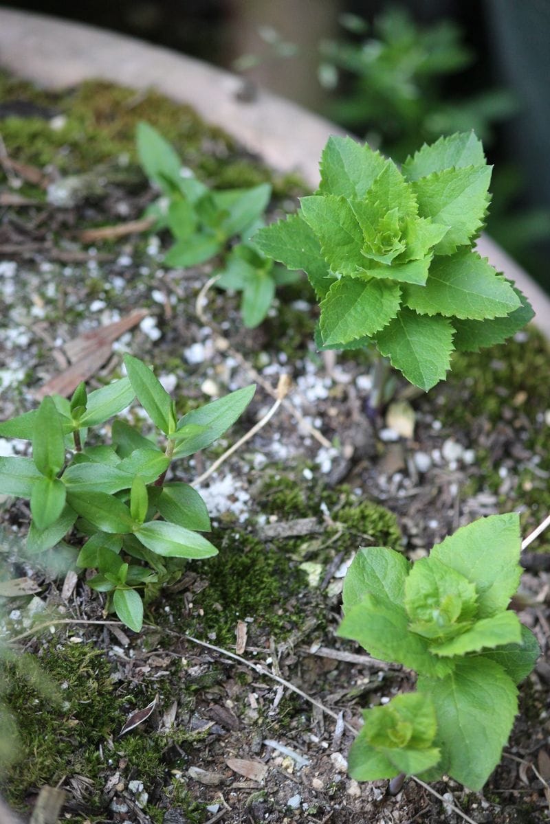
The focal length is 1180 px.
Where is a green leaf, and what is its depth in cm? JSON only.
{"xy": [471, 717], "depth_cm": 32.3}
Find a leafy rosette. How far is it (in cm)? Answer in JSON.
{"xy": [401, 256], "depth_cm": 35.4}
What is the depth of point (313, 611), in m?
0.38
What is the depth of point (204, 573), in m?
0.38
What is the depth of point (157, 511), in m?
0.36
